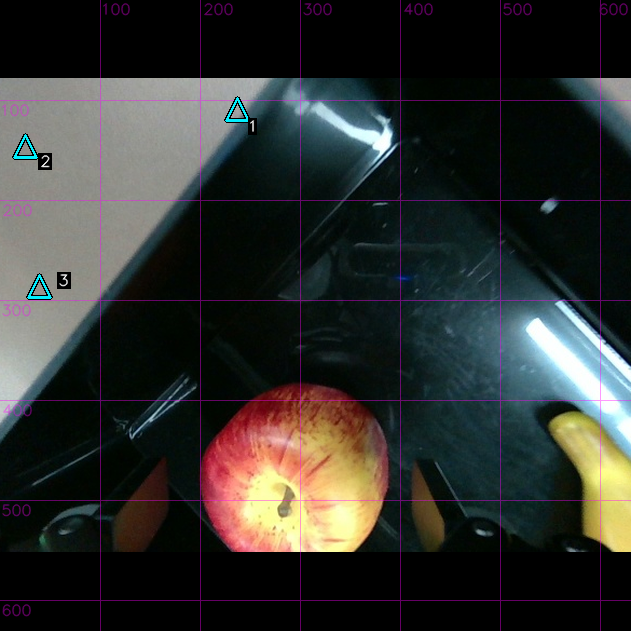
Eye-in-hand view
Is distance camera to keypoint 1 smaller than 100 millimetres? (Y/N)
N
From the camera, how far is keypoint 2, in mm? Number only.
234
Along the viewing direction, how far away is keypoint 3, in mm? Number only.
243
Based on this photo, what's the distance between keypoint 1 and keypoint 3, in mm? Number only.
154
